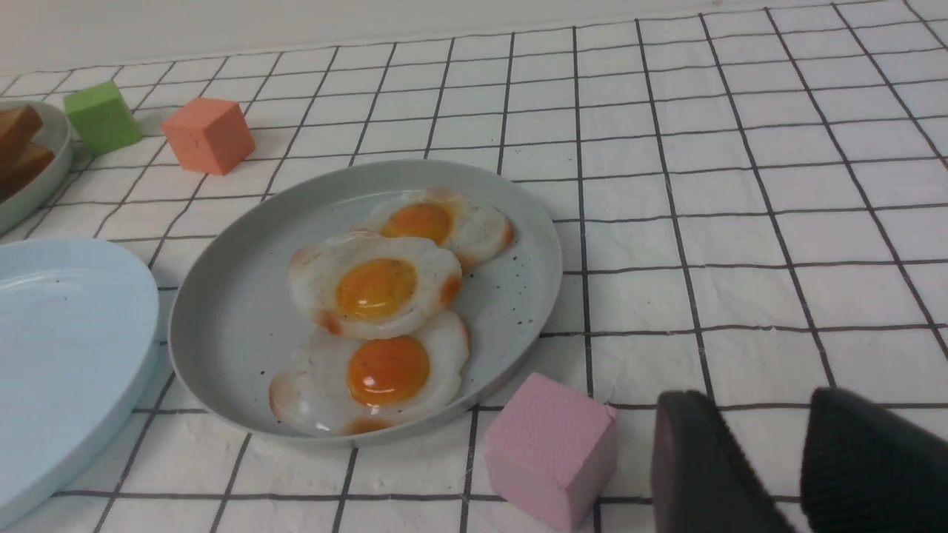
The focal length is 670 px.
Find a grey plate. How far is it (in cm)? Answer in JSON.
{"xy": [237, 317], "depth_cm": 33.8}
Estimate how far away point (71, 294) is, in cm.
37.0
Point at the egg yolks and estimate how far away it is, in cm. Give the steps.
Location: (376, 286)
Opposite edges: (335, 297), (417, 281)
Size in pixels = √((417 - 335)² + (297 - 281)²) = 84 px
Actual size ≈ 4.0 cm
Depth = focal length × actual size / size in pixels = 670 × 4.0 / 84 = 31.9 cm
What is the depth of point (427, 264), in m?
0.325
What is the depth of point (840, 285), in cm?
30.5
